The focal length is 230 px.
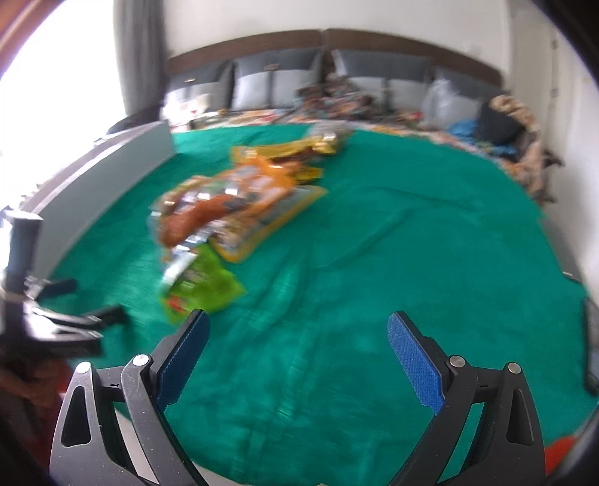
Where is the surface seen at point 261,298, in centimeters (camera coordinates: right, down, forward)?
(-3.0, 4.4, 19.7)

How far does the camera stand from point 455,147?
2.433ft

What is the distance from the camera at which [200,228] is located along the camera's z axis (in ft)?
0.77

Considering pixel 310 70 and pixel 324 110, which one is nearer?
pixel 324 110

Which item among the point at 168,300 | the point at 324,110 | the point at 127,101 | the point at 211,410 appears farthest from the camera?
the point at 127,101

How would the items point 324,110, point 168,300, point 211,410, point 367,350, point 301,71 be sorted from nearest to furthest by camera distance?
1. point 211,410
2. point 367,350
3. point 168,300
4. point 324,110
5. point 301,71

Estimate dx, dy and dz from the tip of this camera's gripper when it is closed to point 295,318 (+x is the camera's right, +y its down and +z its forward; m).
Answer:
(-0.002, 0.020, 0.052)

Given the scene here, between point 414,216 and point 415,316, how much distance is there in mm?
149

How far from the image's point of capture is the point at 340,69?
3.338ft

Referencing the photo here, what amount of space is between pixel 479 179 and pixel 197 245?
0.54 metres

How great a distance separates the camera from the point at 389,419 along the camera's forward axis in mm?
115

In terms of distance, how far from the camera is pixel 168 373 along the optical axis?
0.06 metres

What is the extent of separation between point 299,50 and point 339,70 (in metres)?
0.29

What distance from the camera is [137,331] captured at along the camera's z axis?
0.17 meters

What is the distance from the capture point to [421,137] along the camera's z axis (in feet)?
2.61

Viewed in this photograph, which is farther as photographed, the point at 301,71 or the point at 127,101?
the point at 127,101

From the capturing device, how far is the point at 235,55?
1.15m

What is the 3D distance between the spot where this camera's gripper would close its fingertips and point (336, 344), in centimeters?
5.7

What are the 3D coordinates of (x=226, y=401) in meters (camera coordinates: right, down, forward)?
(-0.050, 0.108, 0.131)

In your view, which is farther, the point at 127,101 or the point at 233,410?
the point at 127,101

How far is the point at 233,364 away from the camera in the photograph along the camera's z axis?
0.501ft

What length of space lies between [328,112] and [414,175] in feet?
2.48

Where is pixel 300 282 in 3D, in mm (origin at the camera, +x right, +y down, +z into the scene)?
(4, 31, 208)

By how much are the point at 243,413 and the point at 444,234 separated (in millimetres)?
280

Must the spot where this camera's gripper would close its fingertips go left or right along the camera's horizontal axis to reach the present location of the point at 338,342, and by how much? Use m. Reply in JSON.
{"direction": "right", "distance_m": 0.031}

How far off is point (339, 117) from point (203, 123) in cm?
71.4

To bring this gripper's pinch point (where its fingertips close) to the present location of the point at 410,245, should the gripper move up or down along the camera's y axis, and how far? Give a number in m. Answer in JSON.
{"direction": "up", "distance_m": 0.039}
